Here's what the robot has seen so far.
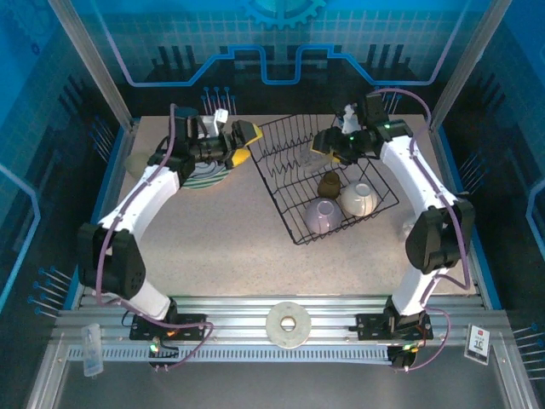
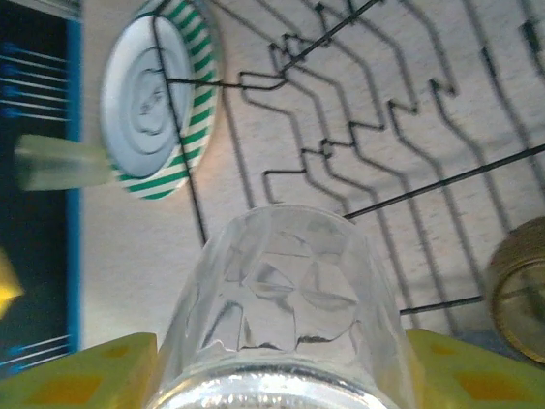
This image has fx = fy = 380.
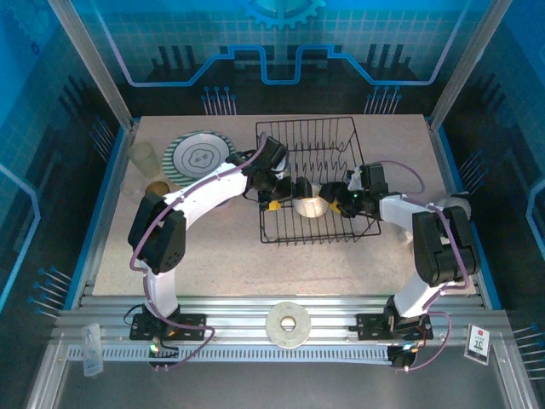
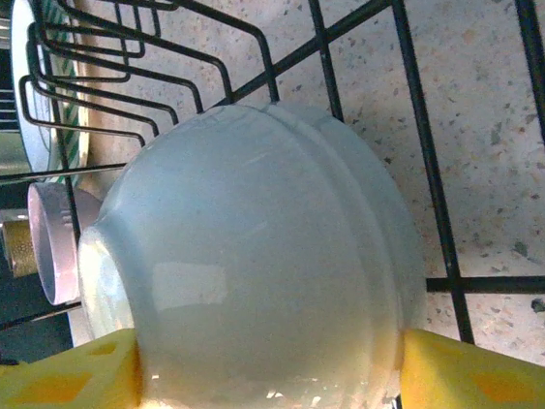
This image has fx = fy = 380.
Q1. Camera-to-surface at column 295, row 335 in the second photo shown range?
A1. 6.8 centimeters.

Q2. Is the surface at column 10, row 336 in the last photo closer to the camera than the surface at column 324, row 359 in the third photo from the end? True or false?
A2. False.

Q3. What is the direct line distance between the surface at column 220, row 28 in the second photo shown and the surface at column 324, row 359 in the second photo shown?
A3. 43.3 centimeters.

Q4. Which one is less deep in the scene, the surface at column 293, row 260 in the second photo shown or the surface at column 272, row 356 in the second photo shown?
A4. The surface at column 272, row 356 in the second photo shown.

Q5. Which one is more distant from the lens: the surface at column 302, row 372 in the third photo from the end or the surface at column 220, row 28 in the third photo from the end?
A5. The surface at column 220, row 28 in the third photo from the end.

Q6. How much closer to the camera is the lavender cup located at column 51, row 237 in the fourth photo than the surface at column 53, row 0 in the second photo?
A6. 37.0 centimeters.

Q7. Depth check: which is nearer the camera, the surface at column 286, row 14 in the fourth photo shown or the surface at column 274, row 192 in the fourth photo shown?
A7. The surface at column 274, row 192 in the fourth photo shown.

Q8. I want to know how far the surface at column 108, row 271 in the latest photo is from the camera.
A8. 8.7 centimeters.

